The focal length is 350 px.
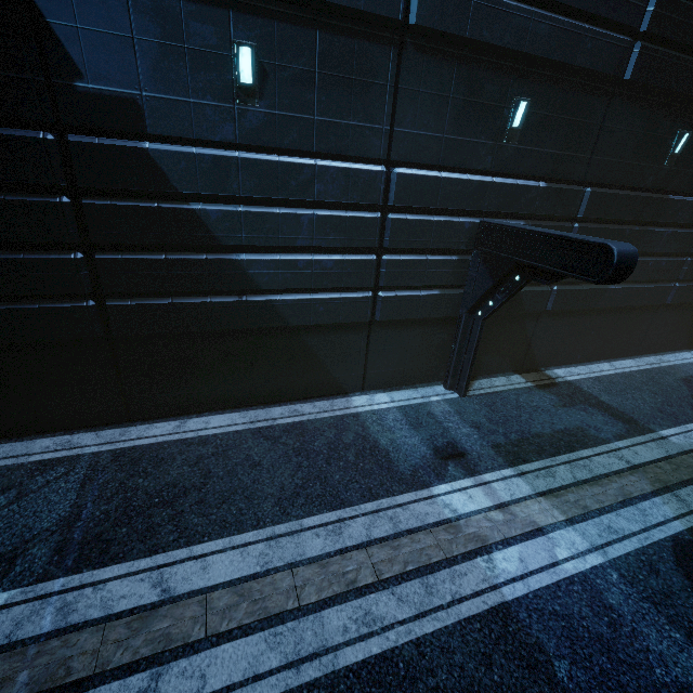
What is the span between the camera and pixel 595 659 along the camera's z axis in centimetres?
467

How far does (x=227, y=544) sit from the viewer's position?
5.75 m

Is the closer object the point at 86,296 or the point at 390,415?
the point at 86,296

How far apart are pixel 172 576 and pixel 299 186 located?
7190mm

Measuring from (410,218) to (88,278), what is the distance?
22.5ft

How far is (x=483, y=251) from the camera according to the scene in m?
8.74

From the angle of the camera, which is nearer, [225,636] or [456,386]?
[225,636]

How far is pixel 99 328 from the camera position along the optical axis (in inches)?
277

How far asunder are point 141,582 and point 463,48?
11.3m

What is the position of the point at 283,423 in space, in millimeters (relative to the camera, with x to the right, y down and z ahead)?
(-1582, 1934, 8656)

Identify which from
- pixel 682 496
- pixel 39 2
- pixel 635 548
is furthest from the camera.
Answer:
pixel 682 496

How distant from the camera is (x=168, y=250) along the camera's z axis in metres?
7.00

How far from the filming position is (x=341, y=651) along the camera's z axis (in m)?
4.55

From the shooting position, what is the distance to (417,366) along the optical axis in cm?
1052

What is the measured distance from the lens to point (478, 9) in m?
6.79

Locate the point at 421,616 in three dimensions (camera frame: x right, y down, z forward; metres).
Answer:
(1.08, 3.89, 4.99)

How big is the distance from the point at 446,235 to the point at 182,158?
6.02 metres

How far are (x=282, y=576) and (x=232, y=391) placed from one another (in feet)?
15.2

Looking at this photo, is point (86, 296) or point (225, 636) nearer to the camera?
point (225, 636)

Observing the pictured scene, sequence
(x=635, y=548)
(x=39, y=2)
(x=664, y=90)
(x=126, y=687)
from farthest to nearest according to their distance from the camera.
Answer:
(x=664, y=90)
(x=635, y=548)
(x=39, y=2)
(x=126, y=687)

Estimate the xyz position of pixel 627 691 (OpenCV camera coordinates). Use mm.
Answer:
(3561, 4370, 4391)

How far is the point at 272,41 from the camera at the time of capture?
20.1 feet

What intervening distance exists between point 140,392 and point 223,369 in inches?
74.7
